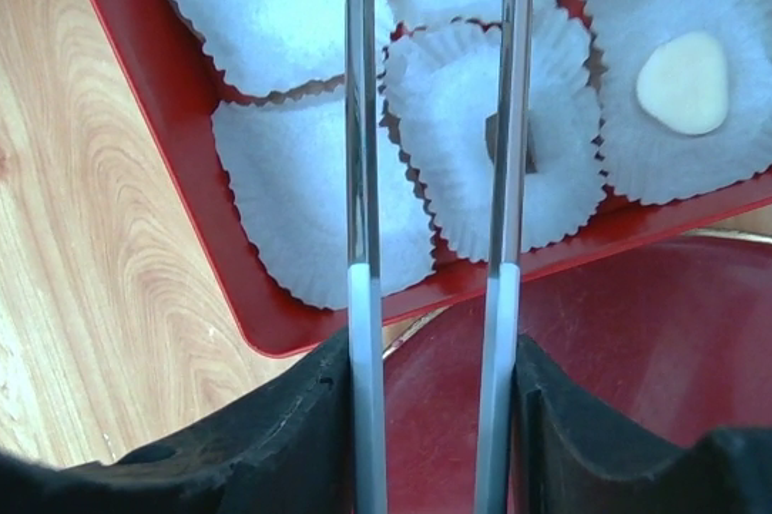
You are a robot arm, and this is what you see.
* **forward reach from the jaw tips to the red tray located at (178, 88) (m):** 0.09
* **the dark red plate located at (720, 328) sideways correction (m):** 0.11 right
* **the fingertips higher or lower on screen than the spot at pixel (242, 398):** higher
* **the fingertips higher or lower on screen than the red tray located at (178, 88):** lower
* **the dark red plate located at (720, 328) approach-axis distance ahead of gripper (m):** 0.06
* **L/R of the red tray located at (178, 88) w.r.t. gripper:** left
